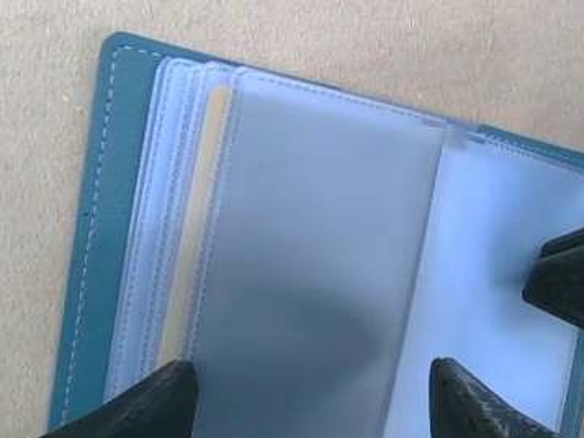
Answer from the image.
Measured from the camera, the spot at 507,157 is 7.1 inches away.
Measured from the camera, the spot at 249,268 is 6.3 inches away.
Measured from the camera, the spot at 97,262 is 6.2 inches away.
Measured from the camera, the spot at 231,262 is 6.3 inches away.
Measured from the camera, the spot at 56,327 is 6.1 inches away.
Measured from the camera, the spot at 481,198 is 7.1 inches away.
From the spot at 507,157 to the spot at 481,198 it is 0.6 inches.
